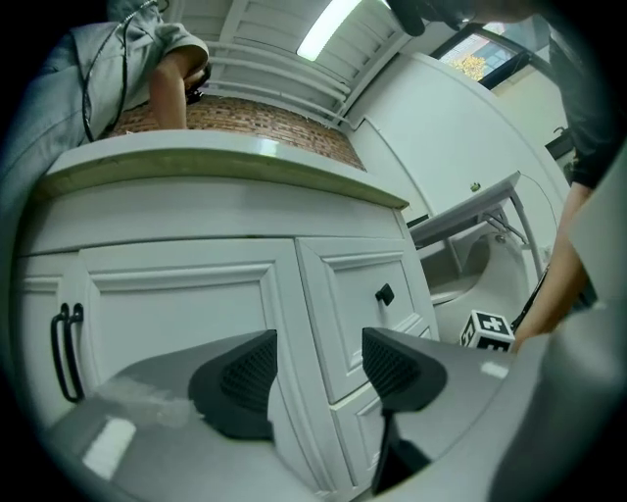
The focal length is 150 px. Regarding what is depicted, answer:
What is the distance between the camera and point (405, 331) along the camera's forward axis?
232mm

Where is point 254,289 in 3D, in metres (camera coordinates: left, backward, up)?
(0.068, -0.153, -0.042)

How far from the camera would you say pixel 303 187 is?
0.767ft

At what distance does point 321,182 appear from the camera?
236 millimetres

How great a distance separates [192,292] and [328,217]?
0.211 meters

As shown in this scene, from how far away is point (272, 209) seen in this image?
0.635ft

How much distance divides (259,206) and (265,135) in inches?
49.03

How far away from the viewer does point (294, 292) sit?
0.552 ft

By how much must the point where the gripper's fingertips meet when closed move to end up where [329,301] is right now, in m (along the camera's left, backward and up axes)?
(-0.010, -0.075, -0.011)

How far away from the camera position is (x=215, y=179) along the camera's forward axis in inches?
6.50

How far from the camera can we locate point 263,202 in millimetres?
190

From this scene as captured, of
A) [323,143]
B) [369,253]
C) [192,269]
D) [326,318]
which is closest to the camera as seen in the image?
[192,269]

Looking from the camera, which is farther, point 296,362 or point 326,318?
point 326,318

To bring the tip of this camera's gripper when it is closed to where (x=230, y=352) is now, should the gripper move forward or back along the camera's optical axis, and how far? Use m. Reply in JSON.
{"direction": "back", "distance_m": 0.055}

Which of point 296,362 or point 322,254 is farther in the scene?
point 322,254

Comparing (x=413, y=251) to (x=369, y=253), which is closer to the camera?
(x=369, y=253)

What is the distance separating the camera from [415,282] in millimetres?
310

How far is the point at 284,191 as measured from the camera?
0.213 metres

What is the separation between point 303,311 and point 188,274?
0.130 meters

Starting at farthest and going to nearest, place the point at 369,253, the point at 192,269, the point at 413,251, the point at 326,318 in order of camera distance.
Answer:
the point at 413,251
the point at 369,253
the point at 326,318
the point at 192,269

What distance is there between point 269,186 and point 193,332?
20.5cm

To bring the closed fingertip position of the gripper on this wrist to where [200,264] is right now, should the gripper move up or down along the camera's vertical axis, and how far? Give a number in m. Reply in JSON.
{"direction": "up", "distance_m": 0.040}

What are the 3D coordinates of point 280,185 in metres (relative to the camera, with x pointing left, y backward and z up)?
(0.054, -0.213, 0.101)

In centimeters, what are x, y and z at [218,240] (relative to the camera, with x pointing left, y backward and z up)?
(10.7, -14.7, 1.2)

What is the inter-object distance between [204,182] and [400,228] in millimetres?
414

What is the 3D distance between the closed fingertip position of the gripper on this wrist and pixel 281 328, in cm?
6.6

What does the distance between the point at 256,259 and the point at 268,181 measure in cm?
12.2
